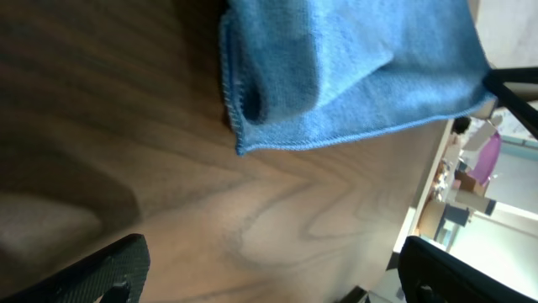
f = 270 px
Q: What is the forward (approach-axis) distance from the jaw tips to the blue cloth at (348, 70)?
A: 86 mm.
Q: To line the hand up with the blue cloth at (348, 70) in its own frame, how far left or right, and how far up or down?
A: 44 mm to the right, 46 mm up.
